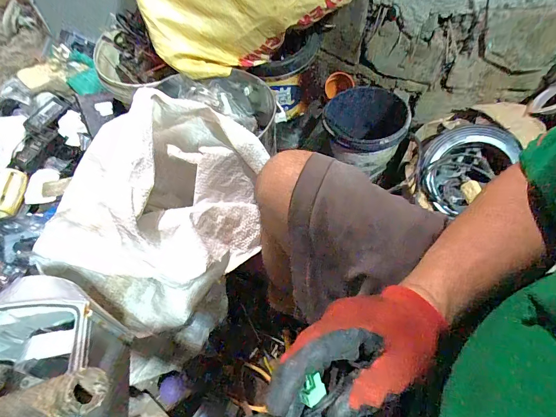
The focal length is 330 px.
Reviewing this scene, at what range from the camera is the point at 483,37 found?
81.3 cm

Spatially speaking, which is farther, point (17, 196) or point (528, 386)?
point (17, 196)

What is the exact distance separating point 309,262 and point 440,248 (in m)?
0.15

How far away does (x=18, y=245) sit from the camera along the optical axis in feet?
2.82

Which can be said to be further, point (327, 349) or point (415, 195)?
point (415, 195)

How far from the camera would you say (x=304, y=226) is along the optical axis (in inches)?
15.75

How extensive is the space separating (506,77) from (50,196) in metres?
1.29

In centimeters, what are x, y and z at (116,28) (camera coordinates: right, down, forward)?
(-41.3, -46.0, 84.1)

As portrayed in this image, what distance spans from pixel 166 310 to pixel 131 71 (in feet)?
2.32

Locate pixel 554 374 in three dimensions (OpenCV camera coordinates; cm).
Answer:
(23.4, 14.0, 27.8)

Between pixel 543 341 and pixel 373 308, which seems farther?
pixel 543 341

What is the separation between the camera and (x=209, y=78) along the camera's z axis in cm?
74.7

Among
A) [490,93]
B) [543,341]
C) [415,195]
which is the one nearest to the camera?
[543,341]

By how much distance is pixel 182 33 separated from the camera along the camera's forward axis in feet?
2.21

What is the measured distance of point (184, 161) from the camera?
594 mm

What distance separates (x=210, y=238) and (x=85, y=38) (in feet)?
3.67

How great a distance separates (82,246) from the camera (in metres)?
0.52

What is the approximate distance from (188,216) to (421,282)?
35.8cm

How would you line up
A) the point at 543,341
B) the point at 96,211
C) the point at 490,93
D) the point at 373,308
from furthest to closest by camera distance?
the point at 490,93
the point at 96,211
the point at 543,341
the point at 373,308

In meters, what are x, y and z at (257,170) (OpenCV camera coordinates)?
(-0.038, -0.072, 0.622)

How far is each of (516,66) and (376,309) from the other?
927 mm

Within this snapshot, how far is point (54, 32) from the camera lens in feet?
4.33

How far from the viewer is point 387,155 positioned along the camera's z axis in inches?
34.80
